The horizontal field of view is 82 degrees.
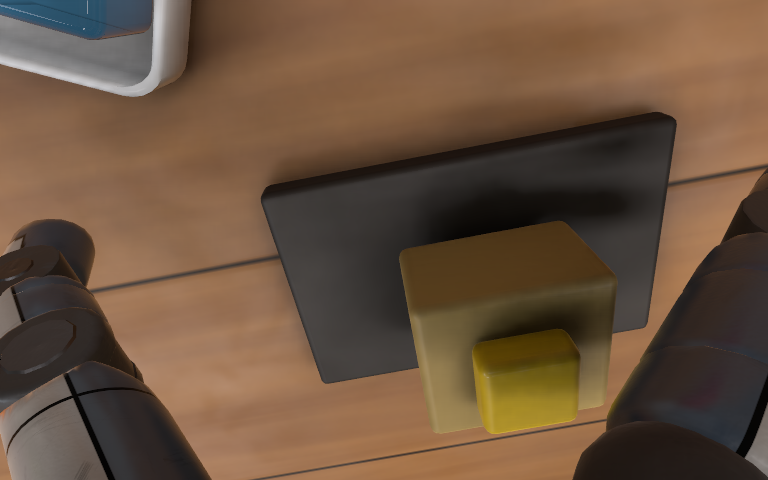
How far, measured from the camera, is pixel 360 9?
131mm

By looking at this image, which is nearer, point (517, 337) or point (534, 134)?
point (517, 337)

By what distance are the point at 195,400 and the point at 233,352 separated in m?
0.035

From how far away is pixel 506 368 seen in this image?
10.8cm

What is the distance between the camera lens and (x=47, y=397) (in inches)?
2.88

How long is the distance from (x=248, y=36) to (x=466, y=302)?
0.333ft

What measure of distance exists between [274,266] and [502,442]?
15.4cm

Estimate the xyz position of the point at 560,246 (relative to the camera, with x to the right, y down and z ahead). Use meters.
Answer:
(0.051, 0.002, 0.127)

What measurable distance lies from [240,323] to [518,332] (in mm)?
117

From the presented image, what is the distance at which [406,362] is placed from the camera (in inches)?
7.24

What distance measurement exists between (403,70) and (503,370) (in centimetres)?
9.5

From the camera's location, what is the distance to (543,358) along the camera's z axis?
108 mm

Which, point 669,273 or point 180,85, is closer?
point 180,85

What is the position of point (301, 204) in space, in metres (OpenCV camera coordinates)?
(-0.028, -0.012, 0.147)

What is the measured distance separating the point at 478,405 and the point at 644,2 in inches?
5.18

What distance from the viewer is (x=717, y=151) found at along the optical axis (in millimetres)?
160

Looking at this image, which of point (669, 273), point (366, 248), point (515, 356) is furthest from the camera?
point (669, 273)

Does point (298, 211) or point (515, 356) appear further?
point (298, 211)

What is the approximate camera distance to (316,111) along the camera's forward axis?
0.145 metres

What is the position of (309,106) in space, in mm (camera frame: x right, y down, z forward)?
(-24, -44, 144)

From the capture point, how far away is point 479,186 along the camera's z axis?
0.148 metres

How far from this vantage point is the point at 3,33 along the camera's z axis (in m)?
0.123

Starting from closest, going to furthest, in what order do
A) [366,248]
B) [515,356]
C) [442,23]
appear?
1. [515,356]
2. [442,23]
3. [366,248]
